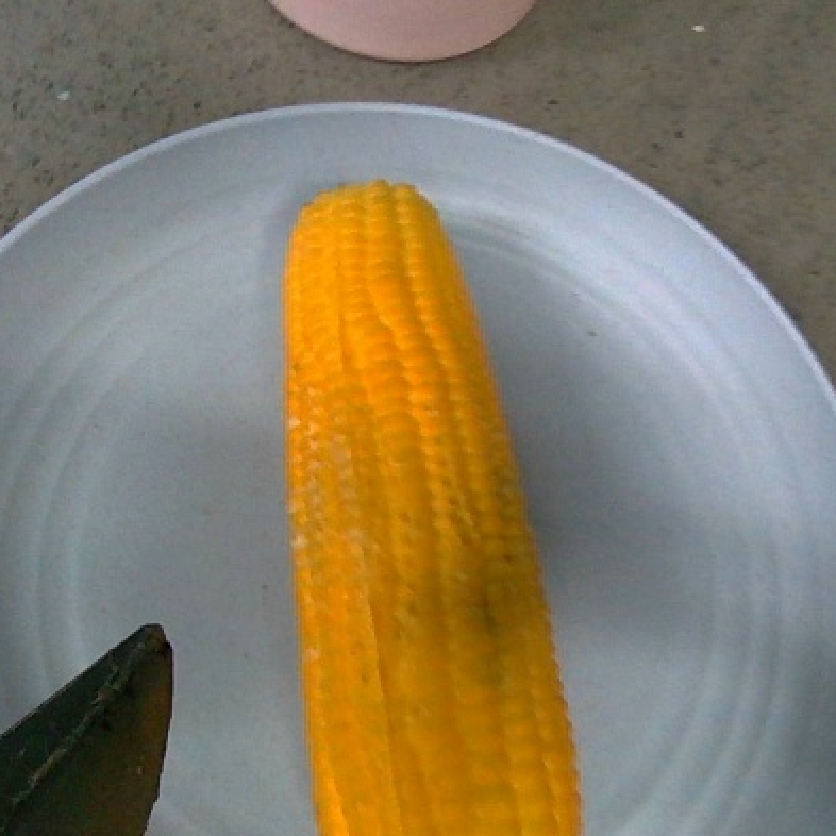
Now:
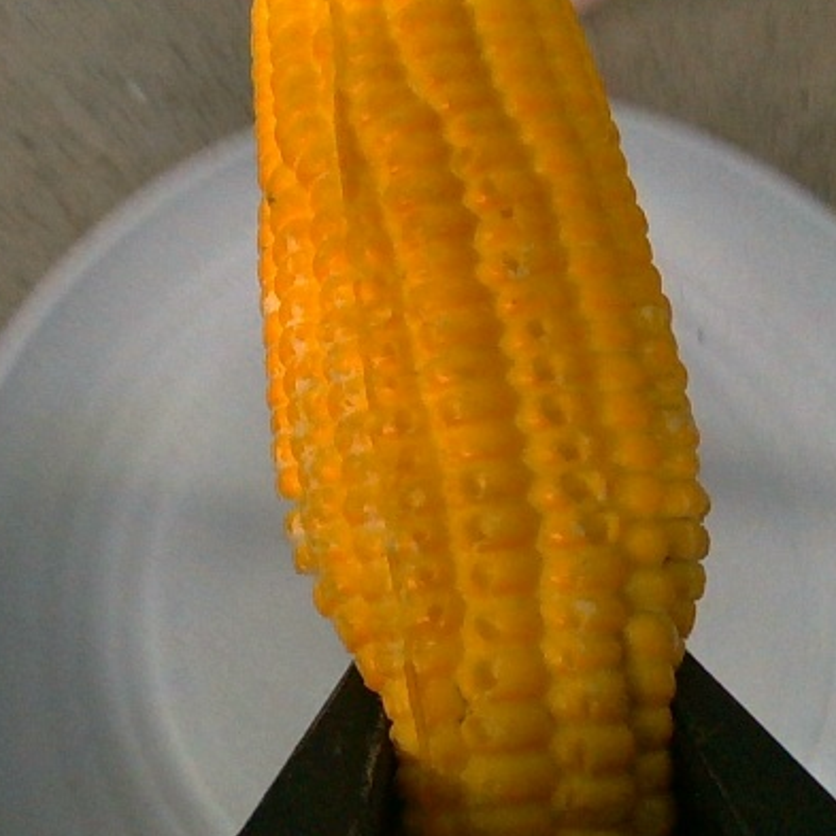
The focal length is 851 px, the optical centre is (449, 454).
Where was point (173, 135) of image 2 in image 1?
[100, 136]
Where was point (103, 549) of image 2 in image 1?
[23, 514]
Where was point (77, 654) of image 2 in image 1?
out of view
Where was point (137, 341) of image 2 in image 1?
[64, 315]
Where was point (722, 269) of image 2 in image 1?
[609, 271]
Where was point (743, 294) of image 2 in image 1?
[628, 294]
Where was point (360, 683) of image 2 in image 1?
on the gripper
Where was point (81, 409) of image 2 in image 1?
[7, 377]
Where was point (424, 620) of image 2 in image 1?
moved
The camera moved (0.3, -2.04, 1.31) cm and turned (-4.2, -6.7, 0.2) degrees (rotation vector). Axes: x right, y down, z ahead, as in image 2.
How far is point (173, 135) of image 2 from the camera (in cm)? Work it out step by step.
In image 1: (100, 136)
Lens distortion: small
With the camera's turn undone = (100, 136) rotated by (4.2, 6.7, -0.2) degrees = (202, 78)
Parallax in y = 78 - 135 = -57 px
Pixels from centre = 78 - 454 = -376 px
Depth = (focal length * move down - pixels from centre * move ahead) / parallax = (851 * (-2.04) - (-376) * 1.31) / (-57) = (-1736.04 - (-492.56)) / (-57) = -1243.48 / (-57) = 21.8 cm
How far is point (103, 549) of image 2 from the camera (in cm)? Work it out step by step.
In image 1: (23, 514)
Lens distortion: small
With the camera's turn undone = (23, 514) rotated by (4.2, 6.7, -0.2) degrees = (142, 451)
Parallax in y = 451 - 549 = -98 px
Pixels from centre = 451 - 454 = -3 px
Depth = (focal length * move down - pixels from centre * move ahead) / parallax = (851 * (-2.04) - (-3) * 1.31) / (-98) = (-1736.04 - (-3.93)) / (-98) = -1732.11 / (-98) = 17.7 cm
